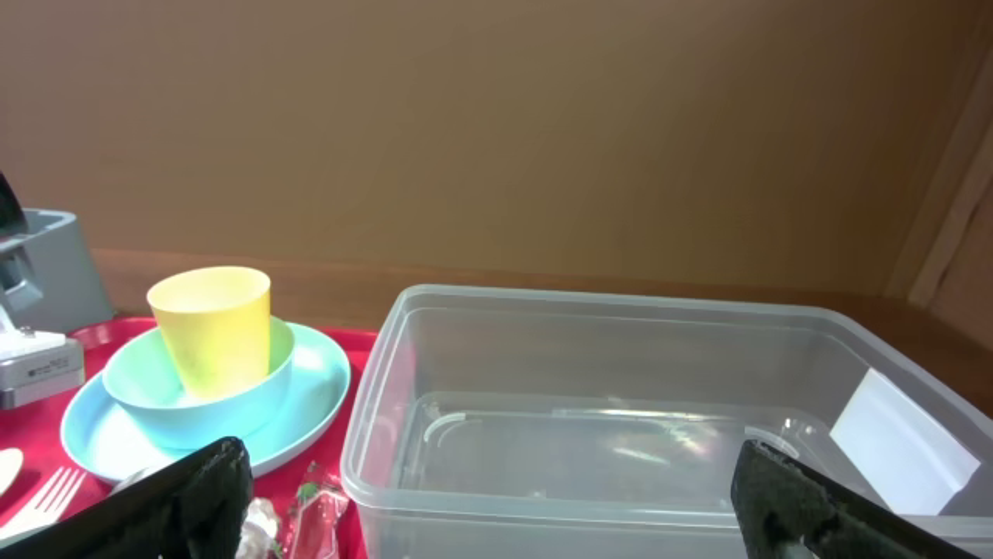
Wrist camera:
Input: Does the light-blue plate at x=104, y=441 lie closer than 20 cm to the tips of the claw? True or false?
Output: false
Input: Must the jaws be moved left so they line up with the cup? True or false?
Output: true
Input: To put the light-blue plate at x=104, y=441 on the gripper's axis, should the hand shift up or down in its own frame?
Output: down
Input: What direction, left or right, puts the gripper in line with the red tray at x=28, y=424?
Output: left
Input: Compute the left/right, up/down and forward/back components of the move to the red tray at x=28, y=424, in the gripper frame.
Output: left 31.8 cm, down 16.2 cm, forward 19.5 cm
